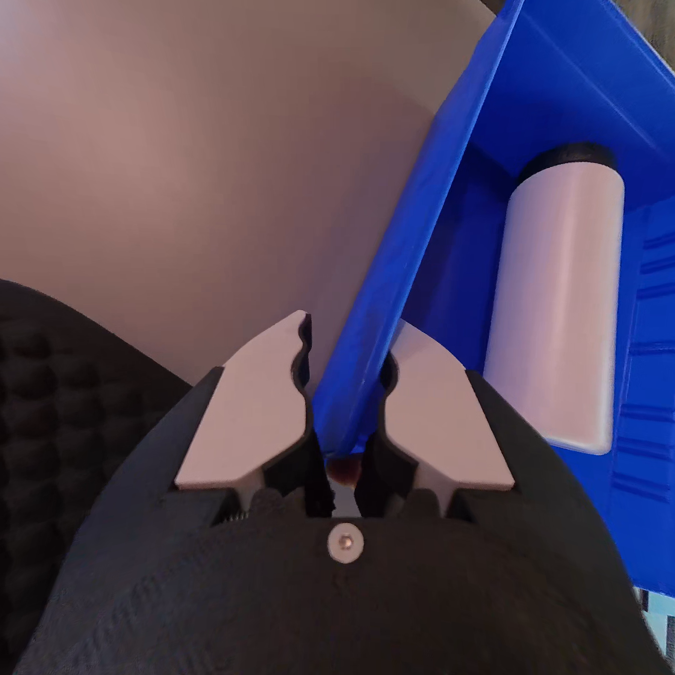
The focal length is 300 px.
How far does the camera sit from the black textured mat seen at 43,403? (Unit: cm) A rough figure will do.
13

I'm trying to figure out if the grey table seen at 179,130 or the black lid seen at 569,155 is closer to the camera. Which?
grey table

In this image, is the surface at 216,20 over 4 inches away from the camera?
Yes

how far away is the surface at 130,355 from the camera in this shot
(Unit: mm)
145

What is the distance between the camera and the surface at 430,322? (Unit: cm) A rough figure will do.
22

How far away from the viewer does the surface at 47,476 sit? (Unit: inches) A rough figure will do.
5

